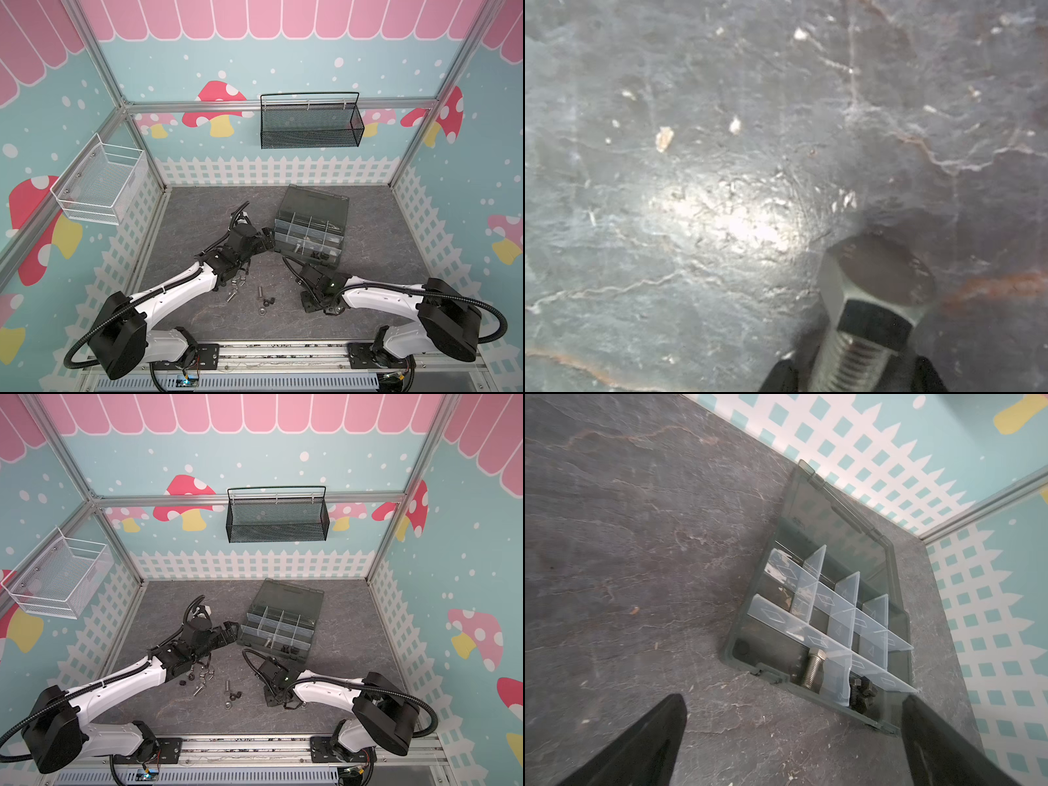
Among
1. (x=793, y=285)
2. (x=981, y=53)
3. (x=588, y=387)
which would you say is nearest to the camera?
(x=981, y=53)

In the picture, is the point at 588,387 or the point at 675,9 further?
the point at 588,387

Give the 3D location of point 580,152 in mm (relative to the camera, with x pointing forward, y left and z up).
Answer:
(106, 52, 11)

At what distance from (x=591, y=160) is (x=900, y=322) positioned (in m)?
0.086

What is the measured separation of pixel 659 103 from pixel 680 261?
1.55 inches

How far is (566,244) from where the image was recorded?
11.5 cm

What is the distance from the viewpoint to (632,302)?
11.3cm

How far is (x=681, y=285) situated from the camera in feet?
0.353

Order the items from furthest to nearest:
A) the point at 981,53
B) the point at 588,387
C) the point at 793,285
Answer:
the point at 588,387 > the point at 793,285 > the point at 981,53

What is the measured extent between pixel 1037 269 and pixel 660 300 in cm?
10.0

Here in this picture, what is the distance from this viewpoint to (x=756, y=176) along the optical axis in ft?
0.305

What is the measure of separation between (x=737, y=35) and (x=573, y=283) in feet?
0.268

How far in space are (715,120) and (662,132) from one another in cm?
1.4

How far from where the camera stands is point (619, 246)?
0.110 m

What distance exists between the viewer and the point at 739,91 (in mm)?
89

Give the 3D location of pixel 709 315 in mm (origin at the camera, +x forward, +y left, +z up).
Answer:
(107, 20, -31)

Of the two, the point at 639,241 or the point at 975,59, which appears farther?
the point at 639,241

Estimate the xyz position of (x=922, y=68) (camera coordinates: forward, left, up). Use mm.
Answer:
(75, -30, 27)

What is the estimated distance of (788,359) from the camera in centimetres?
10.4

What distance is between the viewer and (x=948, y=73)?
7.4 cm

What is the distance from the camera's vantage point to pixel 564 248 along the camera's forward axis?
0.115 m

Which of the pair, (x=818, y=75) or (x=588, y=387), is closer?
(x=818, y=75)
